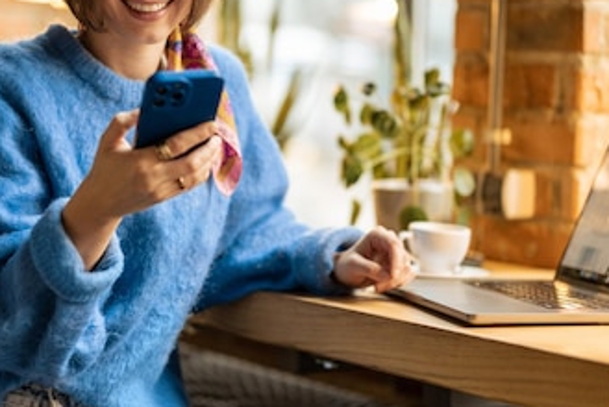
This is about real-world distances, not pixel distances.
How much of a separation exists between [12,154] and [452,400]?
2.07 feet

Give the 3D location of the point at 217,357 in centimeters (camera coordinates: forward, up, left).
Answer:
(308, -33, 19)

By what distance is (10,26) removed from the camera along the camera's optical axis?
405cm

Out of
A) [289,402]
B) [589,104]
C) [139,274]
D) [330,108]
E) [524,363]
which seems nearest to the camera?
[524,363]

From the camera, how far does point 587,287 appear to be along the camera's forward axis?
197 centimetres

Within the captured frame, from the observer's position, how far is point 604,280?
193cm

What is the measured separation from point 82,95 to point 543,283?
69 centimetres

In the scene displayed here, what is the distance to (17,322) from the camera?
165cm

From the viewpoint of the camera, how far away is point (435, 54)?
9.63 feet

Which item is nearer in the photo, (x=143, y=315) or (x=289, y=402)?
(x=143, y=315)

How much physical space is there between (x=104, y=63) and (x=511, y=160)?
2.67ft

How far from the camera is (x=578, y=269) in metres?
2.01

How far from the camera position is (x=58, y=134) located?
1.81m

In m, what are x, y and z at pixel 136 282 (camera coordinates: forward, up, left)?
(1.85, -0.10, 0.22)

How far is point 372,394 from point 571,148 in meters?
0.51

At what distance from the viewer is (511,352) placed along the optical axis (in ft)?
5.14

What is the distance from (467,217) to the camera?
242 centimetres

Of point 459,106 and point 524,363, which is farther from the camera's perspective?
point 459,106

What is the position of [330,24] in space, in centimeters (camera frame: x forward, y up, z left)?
(330, 41, -6)

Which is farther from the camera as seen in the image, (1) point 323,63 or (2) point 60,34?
(1) point 323,63

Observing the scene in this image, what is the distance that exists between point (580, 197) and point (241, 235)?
58 cm

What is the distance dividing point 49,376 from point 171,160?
0.32 meters

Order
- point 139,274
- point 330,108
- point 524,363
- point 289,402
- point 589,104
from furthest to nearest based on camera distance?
1. point 330,108
2. point 289,402
3. point 589,104
4. point 139,274
5. point 524,363
